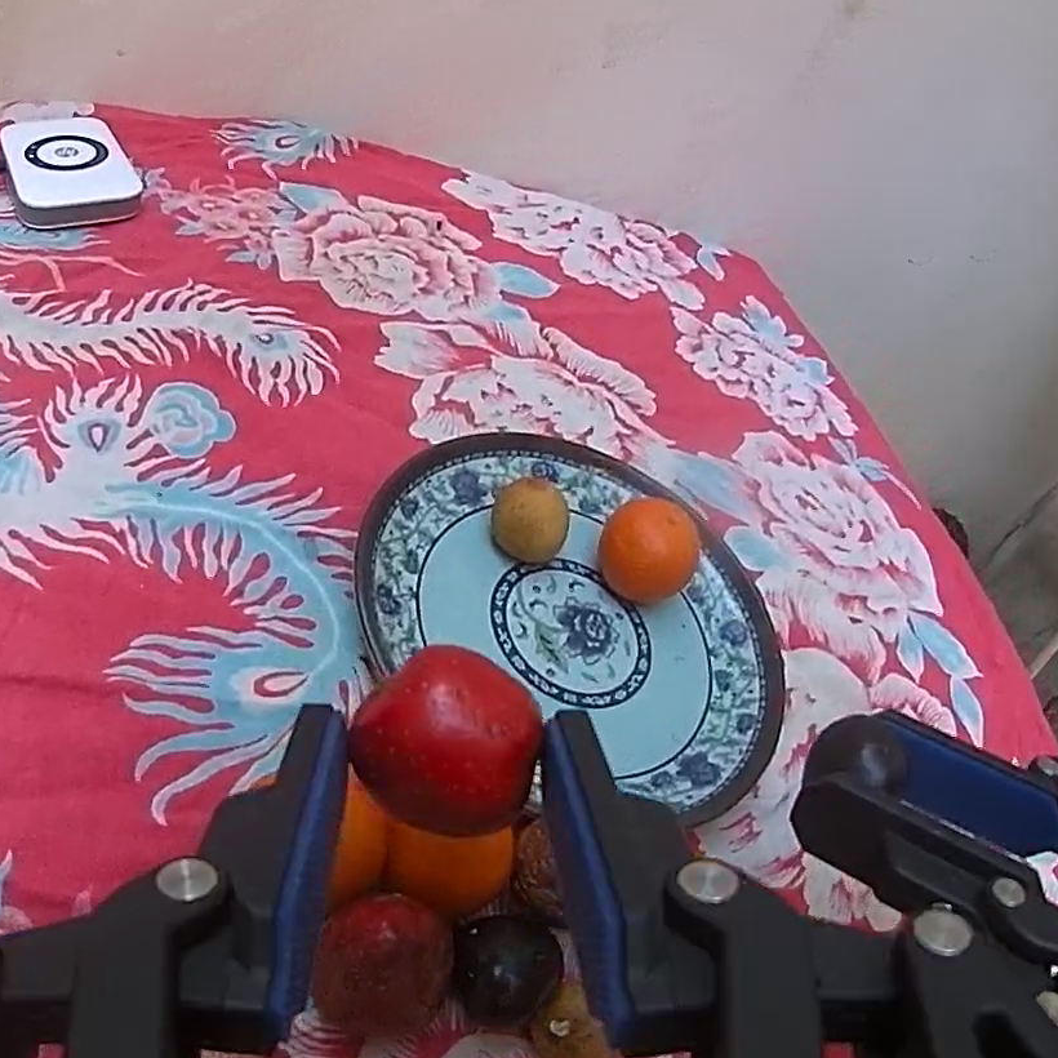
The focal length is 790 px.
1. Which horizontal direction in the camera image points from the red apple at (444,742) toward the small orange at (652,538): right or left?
right
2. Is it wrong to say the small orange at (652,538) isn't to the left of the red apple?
no
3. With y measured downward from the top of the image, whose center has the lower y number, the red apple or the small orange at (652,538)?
the small orange
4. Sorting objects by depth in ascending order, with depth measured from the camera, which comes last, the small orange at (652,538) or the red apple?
the small orange
